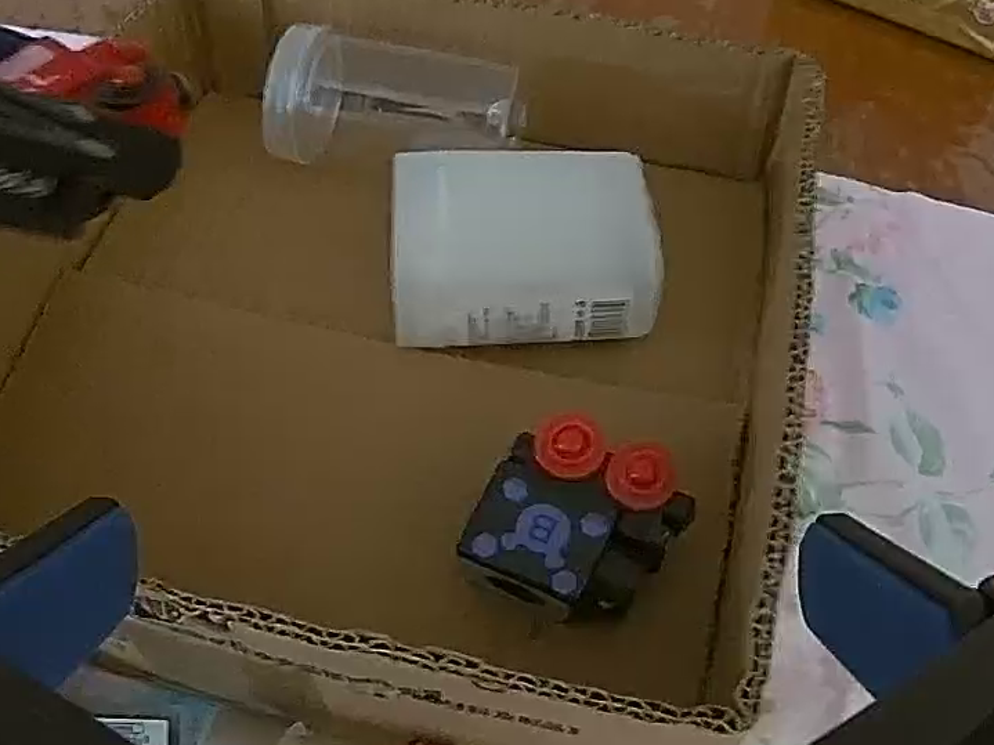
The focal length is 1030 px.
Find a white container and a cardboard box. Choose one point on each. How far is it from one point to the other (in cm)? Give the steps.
White container: pixel (509, 248), depth: about 31.4 cm
Cardboard box: pixel (195, 361), depth: about 33.2 cm
Difference across the image: about 10.9 cm
Depth difference = 33.2 - 31.4 = 1.8 cm
Straight-line distance = sqrt(difference across the image^2 + depth difference^2) = sqrt(10.9^2 + 1.8^2) = 11.0 cm
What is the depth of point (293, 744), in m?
0.230
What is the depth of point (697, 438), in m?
0.310
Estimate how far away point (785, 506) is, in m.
0.229
